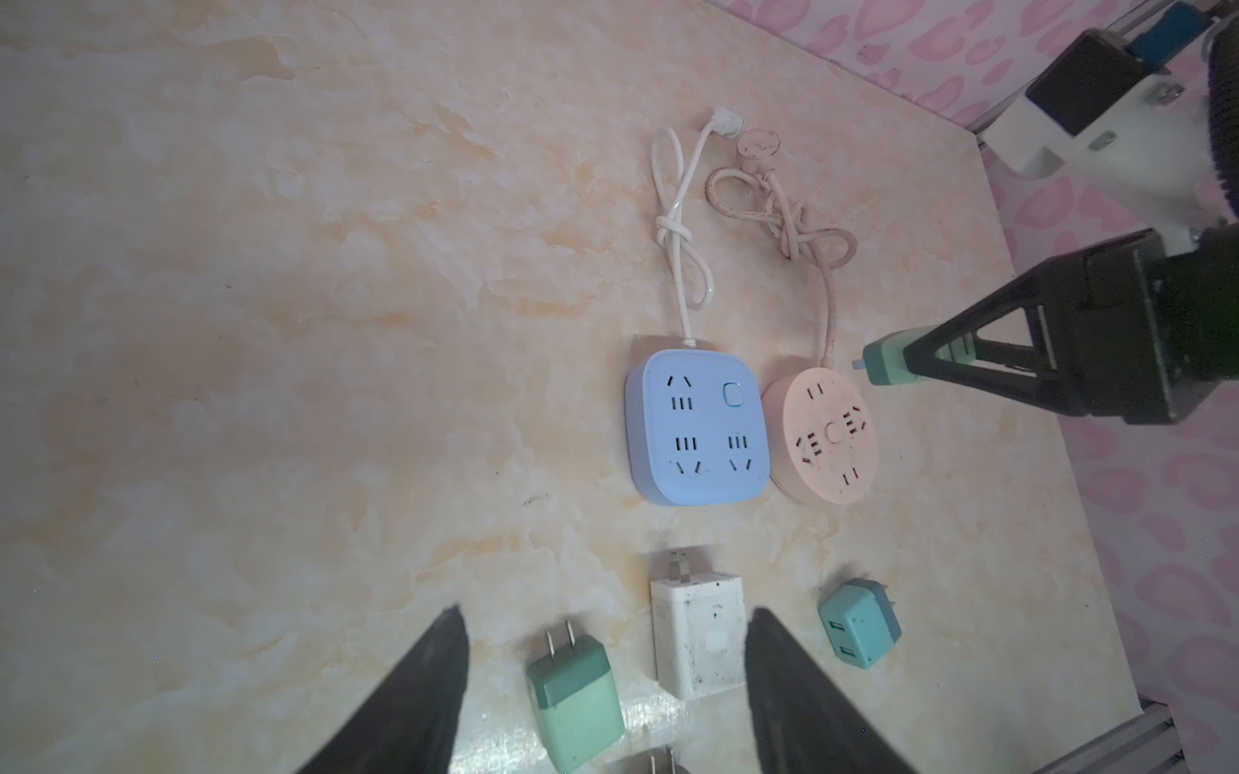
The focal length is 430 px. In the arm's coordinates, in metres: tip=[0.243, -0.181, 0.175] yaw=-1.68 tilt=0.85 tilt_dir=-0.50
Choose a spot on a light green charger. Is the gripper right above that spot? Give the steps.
Light green charger: pixel (570, 678)
Where the gripper would land: (476, 572)
Gap right in the picture ≈ 0.047 m
Gap up in the picture ≈ -0.048 m
Picture right, in the arm's axes = (cos(yaw), sin(yaw)) = (cos(-1.68), sin(-1.68)) = (-0.109, -0.994)
Picture up, in the arm's axes = (-sin(yaw), cos(yaw)) = (0.994, -0.109)
Move = gap right × picture right + gap up × picture up = 0.047 × (-0.109, -0.994) + (-0.048) × (0.994, -0.109) = (-0.053, -0.041) m
New position = tip + move = (0.243, -0.181) + (-0.053, -0.041) = (0.190, -0.222) m
Distance to move = √((-0.053)² + (-0.041)²) = 0.067 m
Lined up (within 0.02 m)? 0.067 ≥ 0.02, so no
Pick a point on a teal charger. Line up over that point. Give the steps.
Teal charger: pixel (858, 614)
Where the gripper would land: (476, 572)
Gap right in the picture ≈ 0.265 m
Gap up in the picture ≈ -0.034 m
Picture right, in the arm's axes = (cos(yaw), sin(yaw)) = (cos(-1.68), sin(-1.68)) = (-0.109, -0.994)
Picture up, in the arm's axes = (-sin(yaw), cos(yaw)) = (0.994, -0.109)
Move = gap right × picture right + gap up × picture up = 0.265 × (-0.109, -0.994) + (-0.034) × (0.994, -0.109) = (-0.063, -0.260) m
New position = tip + move = (0.243, -0.181) + (-0.063, -0.260) = (0.180, -0.441) m
Distance to move = √((-0.063)² + (-0.260)²) = 0.268 m
Lined up to begin with (within 0.02 m)? 0.268 ≥ 0.02, so no
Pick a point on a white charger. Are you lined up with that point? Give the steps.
White charger: pixel (699, 603)
Where the gripper would land: (476, 572)
Gap right in the picture ≈ 0.125 m
Gap up in the picture ≈ -0.019 m
Picture right, in the arm's axes = (cos(yaw), sin(yaw)) = (cos(-1.68), sin(-1.68)) = (-0.109, -0.994)
Picture up, in the arm's axes = (-sin(yaw), cos(yaw)) = (0.994, -0.109)
Move = gap right × picture right + gap up × picture up = 0.125 × (-0.109, -0.994) + (-0.019) × (0.994, -0.109) = (-0.033, -0.122) m
New position = tip + move = (0.243, -0.181) + (-0.033, -0.122) = (0.210, -0.303) m
Distance to move = √((-0.033)² + (-0.122)²) = 0.126 m
Lined up (within 0.02 m)? 0.126 ≥ 0.02, so no
